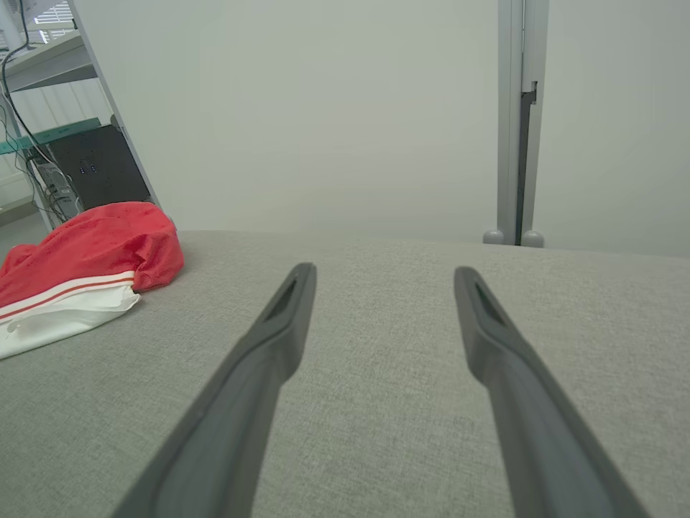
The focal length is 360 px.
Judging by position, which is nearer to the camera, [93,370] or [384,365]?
[384,365]

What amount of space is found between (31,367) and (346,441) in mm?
319

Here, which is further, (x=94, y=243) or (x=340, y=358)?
(x=94, y=243)

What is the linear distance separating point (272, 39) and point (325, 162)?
0.247 meters

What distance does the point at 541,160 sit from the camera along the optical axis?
1.797 ft

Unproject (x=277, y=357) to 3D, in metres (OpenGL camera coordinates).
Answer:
(-0.015, -0.022, -0.081)

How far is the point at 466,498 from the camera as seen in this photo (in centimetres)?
16.4

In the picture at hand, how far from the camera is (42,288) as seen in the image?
0.409 m

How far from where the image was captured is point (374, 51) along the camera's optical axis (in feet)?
1.953

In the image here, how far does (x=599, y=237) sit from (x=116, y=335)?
2.277ft

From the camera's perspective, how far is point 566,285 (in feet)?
0.938

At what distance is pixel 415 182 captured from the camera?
0.677 metres

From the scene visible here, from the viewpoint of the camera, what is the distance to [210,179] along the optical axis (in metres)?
0.957

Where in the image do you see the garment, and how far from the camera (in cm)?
[74,267], 40.9 cm

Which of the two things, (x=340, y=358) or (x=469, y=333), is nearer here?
(x=469, y=333)

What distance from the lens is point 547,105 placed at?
505 mm

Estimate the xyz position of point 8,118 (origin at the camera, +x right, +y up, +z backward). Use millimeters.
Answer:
(-1414, 591, -1571)

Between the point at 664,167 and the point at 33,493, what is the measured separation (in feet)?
2.508
